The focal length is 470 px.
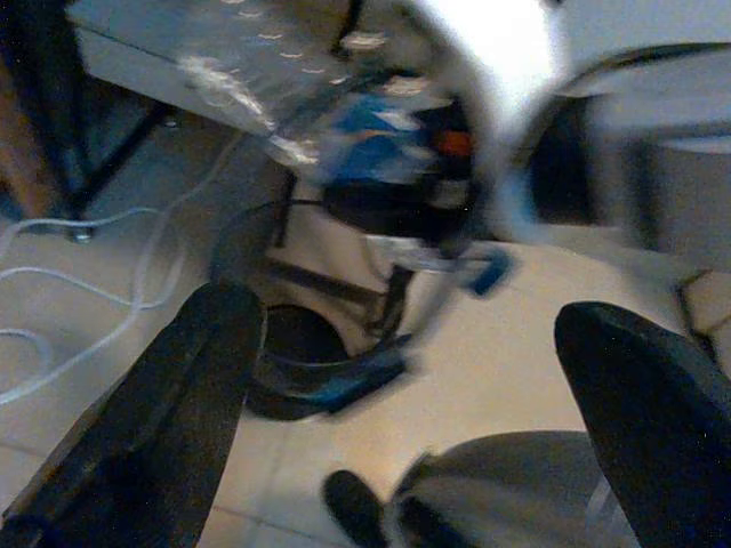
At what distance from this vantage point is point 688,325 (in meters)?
1.03

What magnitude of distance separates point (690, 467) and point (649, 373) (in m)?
0.01

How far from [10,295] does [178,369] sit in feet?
2.65

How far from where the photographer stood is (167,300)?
0.76 metres

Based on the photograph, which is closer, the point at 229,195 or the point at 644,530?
the point at 644,530

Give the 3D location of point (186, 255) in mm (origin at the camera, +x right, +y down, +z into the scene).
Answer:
(-318, -36, 809)

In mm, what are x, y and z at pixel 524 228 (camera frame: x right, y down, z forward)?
(50, -15, 148)

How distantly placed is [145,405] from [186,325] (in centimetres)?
1.8

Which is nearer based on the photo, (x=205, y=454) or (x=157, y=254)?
(x=205, y=454)

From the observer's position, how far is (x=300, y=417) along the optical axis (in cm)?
71.7

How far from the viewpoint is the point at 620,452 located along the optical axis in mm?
81

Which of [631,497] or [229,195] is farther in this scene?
[229,195]

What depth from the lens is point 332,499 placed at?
675mm

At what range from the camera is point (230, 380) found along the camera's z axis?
0.08 m

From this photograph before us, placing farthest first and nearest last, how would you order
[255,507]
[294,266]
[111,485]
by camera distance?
[294,266] > [255,507] > [111,485]

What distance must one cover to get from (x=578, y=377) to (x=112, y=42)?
2.222ft

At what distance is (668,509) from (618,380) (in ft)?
0.07

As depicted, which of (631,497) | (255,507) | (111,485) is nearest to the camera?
(111,485)

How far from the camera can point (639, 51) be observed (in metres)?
0.13

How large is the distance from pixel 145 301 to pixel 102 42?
37.7 cm

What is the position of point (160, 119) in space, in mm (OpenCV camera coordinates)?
(-414, -311, 916)

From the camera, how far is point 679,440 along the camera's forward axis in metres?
0.07

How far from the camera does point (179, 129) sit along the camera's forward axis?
36.24 inches
